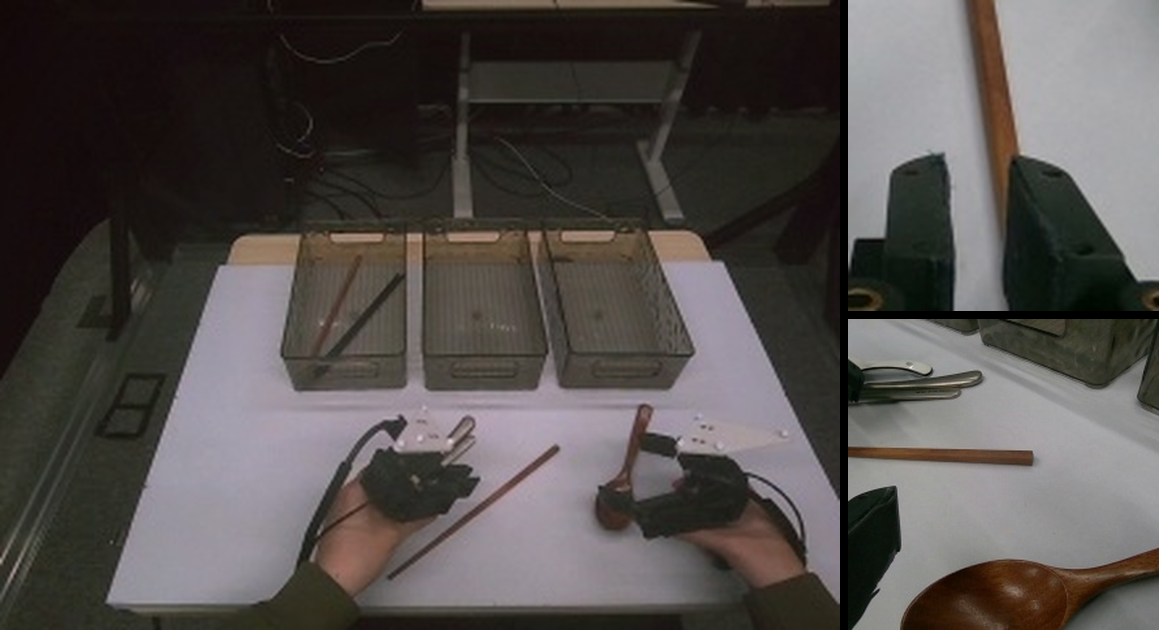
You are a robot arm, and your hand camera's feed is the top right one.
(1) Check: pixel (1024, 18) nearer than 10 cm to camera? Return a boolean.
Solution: False
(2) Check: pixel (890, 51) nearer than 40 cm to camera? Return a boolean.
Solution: True
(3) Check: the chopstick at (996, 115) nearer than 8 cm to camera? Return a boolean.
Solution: False
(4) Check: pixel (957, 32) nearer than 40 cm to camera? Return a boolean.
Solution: True
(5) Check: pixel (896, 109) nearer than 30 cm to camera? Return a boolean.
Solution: True
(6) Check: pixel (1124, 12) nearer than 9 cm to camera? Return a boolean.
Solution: False
